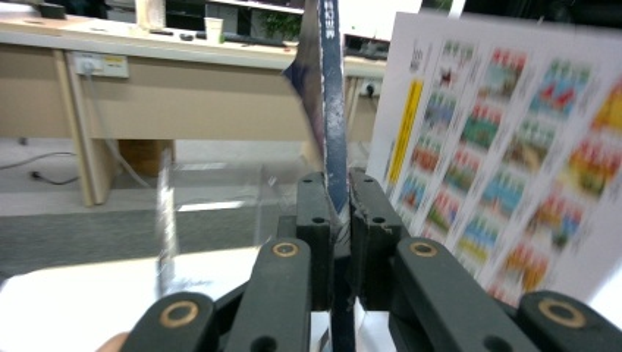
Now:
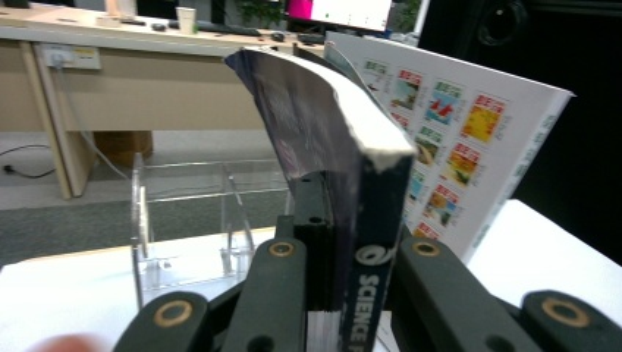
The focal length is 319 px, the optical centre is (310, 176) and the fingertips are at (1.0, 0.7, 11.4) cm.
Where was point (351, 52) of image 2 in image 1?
[426, 28]
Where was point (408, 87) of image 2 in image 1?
[505, 71]
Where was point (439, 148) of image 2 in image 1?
[551, 148]
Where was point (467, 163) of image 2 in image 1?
[600, 167]
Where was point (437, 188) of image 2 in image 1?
[548, 200]
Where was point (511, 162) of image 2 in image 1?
out of view
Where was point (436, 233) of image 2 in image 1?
[545, 258]
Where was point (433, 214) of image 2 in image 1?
[540, 234]
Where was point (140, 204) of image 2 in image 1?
[169, 209]
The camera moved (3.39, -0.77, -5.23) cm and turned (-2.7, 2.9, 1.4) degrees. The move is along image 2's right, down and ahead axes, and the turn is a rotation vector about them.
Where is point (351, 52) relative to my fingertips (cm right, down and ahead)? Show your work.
Match in image 1: (426, 28)
Lens distortion: small
Without the rotation = (426, 28) rotated by (2.7, -2.9, -1.4) degrees = (407, 9)
Shift in x = 407 - 351 = 56 px
Pixels from centre = 407 - 310 = 97 px
Depth = (focal length * move right - pixels from centre * move ahead) / shift = (319 * 3.39 - 97 * (-5.23)) / 56 = (1081.41 - (-507.31)) / 56 = 1588.72 / 56 = 28.4 cm
Right of the camera ≈ 3.7 cm
Down from the camera ≈ -11.2 cm
From the fingertips = (right, down, depth) - fingertips = (3.7, -11.2, 28.4) - (1.0, 0.7, 11.4) = (2.7, -11.9, 17.0) cm
Would the fingertips close on that exact spot? no
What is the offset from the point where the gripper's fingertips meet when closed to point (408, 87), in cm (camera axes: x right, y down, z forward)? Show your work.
Match in image 1: (505, 71)
Lens distortion: small
Without the rotation = (505, 71) rotated by (2.7, -2.9, -1.4) degrees = (484, 53)
Shift in x = 484 - 408 = 76 px
Pixels from centre = 484 - 310 = 174 px
Depth = (focal length * move right - pixels from centre * move ahead) / shift = (319 * 3.39 - 174 * (-5.23)) / 76 = (1081.41 - (-910.02)) / 76 = 1991.43 / 76 = 26.2 cm
Right of the camera = (x - centre x) * depth / focal length = (408 - 310) * 26.2 / 319 = 8.0 cm
Down from the camera = (y - centre y) * depth / focal length = (87 - 176) * 26.2 / 319 = -7.3 cm
From the fingertips = (right, down, depth) - fingertips = (8.0, -7.3, 26.2) - (1.0, 0.7, 11.4) = (7.0, -8.0, 14.8) cm
Would the fingertips close on that exact spot? no
